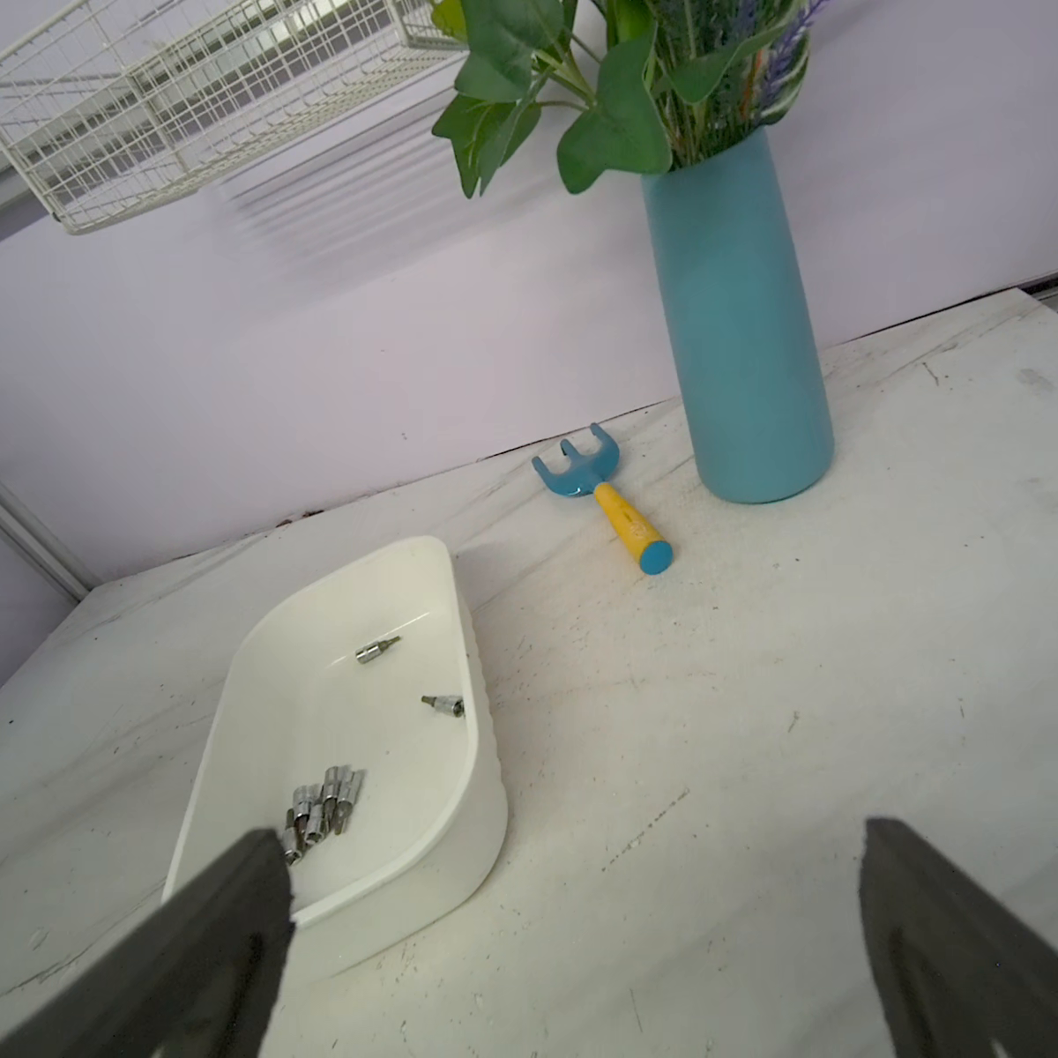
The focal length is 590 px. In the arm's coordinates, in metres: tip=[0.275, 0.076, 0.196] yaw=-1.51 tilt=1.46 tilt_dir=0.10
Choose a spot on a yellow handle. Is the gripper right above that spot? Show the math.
Yellow handle: pixel (651, 553)
Where the gripper would land: below the image
Gap right in the image ≈ -0.003 m
Gap up in the image ≈ 0.275 m
Image right, in the arm's axes = (cos(yaw), sin(yaw)) = (cos(-1.51), sin(-1.51)) = (0.061, -0.998)
Image up, in the arm's axes = (-sin(yaw), cos(yaw)) = (0.998, 0.061)
Move = gap right × image right + gap up × image up = -0.003 × (0.061, -0.998) + 0.275 × (0.998, 0.061) = (0.274, 0.020) m
New position = tip + move = (0.275, 0.076) + (0.274, 0.020) = (0.549, 0.096) m
Length of the move = √(0.274² + 0.020²) = 0.275 m
Lined up (within 0.02 m)? 0.275 ≥ 0.02, so no
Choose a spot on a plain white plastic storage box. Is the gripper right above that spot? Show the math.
Plain white plastic storage box: pixel (316, 711)
Where the gripper would land: below the image
Gap right in the image ≈ -0.269 m
Gap up in the image ≈ 0.239 m
Image right, in the arm's axes = (cos(yaw), sin(yaw)) = (cos(-1.51), sin(-1.51)) = (0.061, -0.998)
Image up, in the arm's axes = (-sin(yaw), cos(yaw)) = (0.998, 0.061)
Move = gap right × image right + gap up × image up = -0.269 × (0.061, -0.998) + 0.239 × (0.998, 0.061) = (0.222, 0.283) m
New position = tip + move = (0.275, 0.076) + (0.222, 0.283) = (0.497, 0.359) m
Length of the move = √(0.222² + 0.283²) = 0.360 m
Lined up (within 0.02 m)? 0.360 ≥ 0.02, so no
